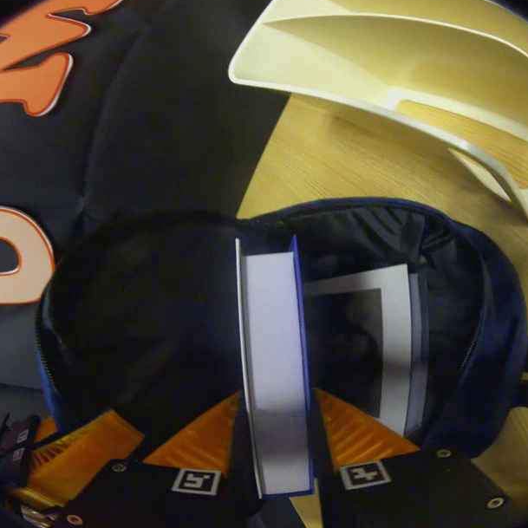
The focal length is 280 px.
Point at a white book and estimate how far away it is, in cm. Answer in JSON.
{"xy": [272, 317], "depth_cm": 13.9}
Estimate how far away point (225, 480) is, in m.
0.067
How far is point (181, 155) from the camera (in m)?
0.407
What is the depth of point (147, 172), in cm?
39.9
